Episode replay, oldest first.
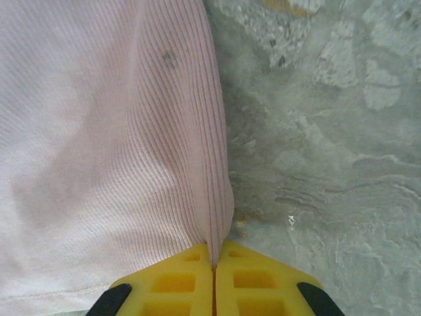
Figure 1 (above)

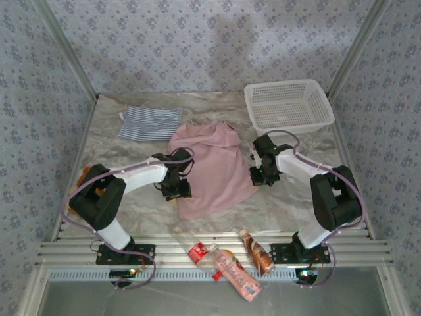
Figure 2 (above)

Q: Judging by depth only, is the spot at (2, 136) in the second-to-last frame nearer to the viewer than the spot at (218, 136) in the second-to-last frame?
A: No
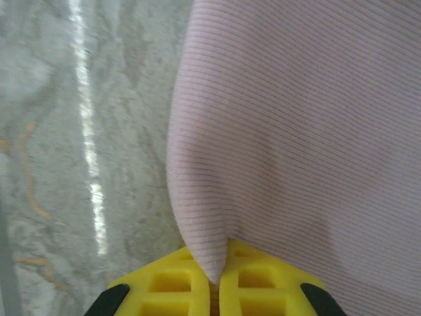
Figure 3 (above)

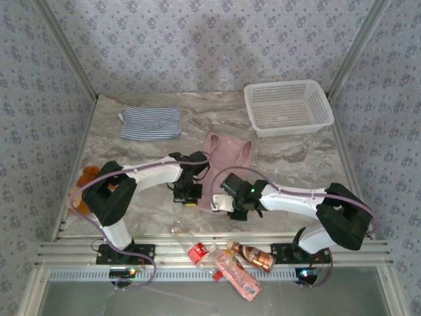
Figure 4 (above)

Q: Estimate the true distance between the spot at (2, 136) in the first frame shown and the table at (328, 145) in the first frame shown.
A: 13.5 cm
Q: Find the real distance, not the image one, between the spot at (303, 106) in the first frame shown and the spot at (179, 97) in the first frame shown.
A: 4.4 cm
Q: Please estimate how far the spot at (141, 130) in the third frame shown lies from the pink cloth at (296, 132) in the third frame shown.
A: 5.7 cm
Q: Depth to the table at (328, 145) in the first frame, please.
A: 9.3 cm
